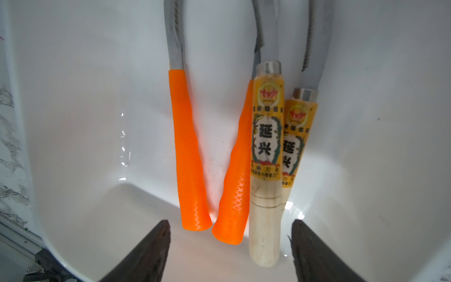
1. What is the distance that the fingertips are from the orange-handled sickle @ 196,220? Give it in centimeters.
6.3 cm
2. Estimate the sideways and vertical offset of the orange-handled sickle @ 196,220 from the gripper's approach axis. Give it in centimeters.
2.9 cm to the left, then 4.1 cm down
